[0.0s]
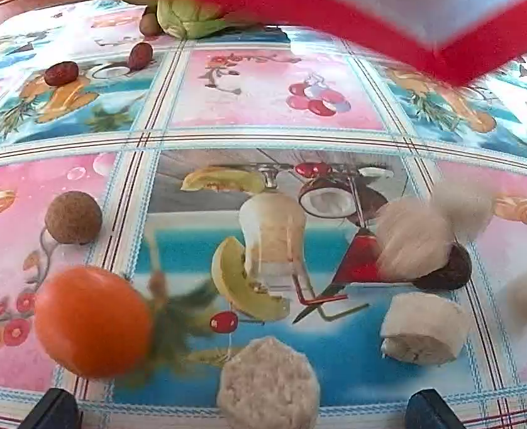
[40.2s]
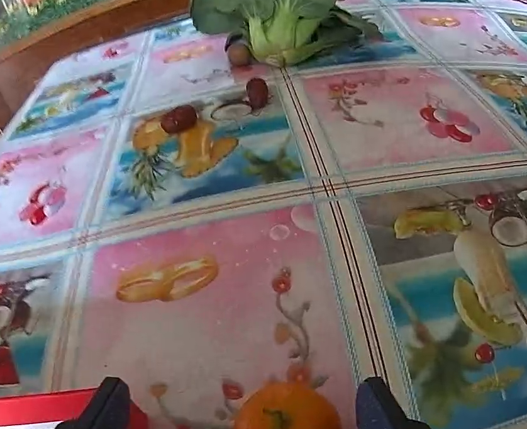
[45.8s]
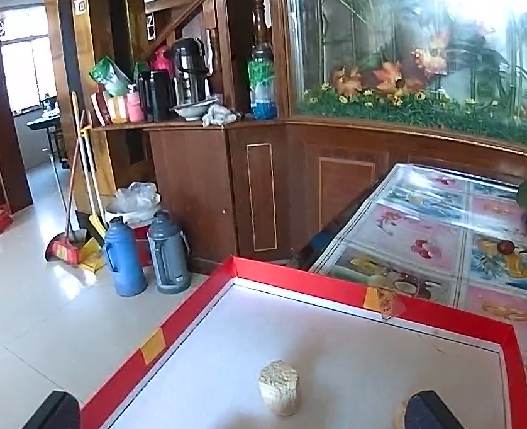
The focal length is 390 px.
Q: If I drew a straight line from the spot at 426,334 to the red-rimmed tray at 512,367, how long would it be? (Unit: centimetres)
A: 8.0 cm
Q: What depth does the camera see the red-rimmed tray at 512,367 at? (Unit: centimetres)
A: 23.3 cm
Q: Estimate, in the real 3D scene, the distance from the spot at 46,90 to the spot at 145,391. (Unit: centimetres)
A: 510.5 cm
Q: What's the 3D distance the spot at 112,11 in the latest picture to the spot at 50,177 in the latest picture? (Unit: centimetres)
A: 257.8 cm
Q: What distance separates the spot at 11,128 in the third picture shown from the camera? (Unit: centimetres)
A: 286.5 cm
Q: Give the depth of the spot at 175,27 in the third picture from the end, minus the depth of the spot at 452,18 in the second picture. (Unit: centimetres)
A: -7.5 cm
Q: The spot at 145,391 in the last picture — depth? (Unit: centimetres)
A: 23.1 cm
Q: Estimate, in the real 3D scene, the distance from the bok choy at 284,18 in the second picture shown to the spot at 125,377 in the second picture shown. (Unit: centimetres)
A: 28.8 cm
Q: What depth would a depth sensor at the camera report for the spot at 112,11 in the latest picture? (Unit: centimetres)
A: 176.4 cm
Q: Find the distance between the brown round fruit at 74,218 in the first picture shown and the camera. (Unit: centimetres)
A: 13.6 cm
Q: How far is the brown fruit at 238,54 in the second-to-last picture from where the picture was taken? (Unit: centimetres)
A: 33.5 cm
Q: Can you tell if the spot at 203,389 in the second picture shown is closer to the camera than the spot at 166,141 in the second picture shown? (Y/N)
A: Y
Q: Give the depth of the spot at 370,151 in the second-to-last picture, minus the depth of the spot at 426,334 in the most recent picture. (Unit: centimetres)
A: -6.4 cm
